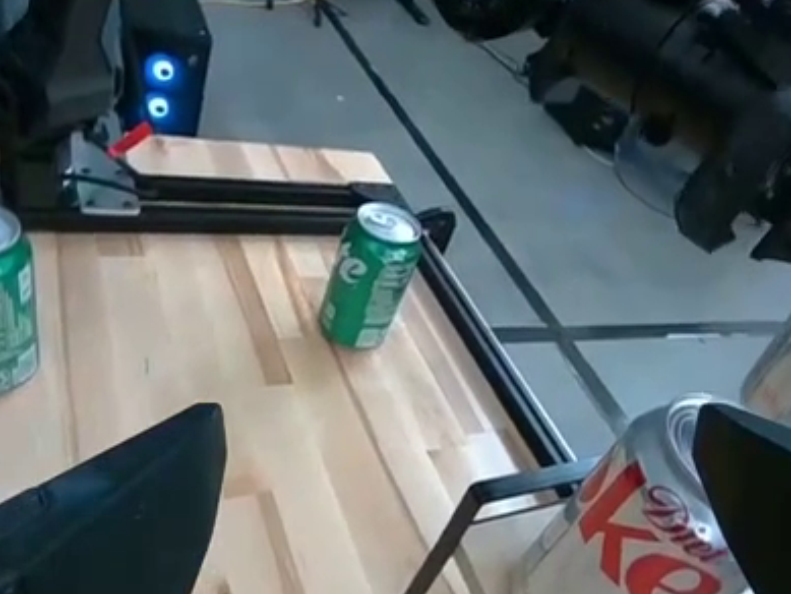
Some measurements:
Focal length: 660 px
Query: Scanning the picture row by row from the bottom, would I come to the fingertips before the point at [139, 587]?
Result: nope
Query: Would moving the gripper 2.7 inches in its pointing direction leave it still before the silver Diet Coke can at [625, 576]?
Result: yep
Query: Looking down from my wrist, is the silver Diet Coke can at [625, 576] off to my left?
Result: nope
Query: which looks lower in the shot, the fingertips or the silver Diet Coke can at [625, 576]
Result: the silver Diet Coke can at [625, 576]
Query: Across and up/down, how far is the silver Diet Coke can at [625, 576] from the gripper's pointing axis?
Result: 2.4 inches to the right; 4.2 inches down
